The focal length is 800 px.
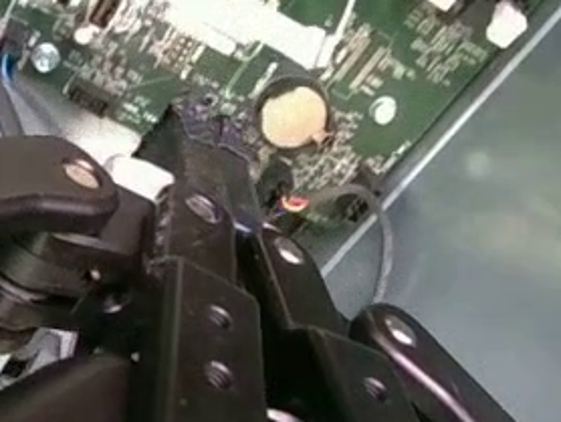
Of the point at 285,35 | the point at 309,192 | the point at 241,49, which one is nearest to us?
the point at 285,35

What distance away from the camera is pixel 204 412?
7.6cm

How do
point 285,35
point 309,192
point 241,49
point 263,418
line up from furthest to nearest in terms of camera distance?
1. point 309,192
2. point 241,49
3. point 285,35
4. point 263,418

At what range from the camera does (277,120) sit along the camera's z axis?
0.238m

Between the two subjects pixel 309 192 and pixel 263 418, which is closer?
pixel 263 418

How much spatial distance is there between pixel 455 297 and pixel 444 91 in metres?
0.066

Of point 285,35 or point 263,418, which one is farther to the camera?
point 285,35

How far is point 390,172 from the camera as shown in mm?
261

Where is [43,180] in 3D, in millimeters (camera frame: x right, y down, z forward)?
(-32, -4, 106)

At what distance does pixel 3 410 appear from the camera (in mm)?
71

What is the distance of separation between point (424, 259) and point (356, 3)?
0.241ft

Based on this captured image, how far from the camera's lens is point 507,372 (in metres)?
0.188

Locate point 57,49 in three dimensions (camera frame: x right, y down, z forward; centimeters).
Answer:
(-6.3, -4.6, 22.1)

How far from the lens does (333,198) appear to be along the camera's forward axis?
10.32 inches

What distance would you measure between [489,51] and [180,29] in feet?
0.291

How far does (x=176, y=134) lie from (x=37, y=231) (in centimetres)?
5.5

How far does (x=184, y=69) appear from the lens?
9.09 inches

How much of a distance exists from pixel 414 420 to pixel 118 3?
0.143 metres

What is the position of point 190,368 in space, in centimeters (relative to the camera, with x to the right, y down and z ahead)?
(-0.9, 1.6, 8.1)

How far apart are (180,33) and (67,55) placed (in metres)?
0.033

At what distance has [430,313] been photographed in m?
0.220

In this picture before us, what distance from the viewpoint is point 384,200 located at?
258 mm
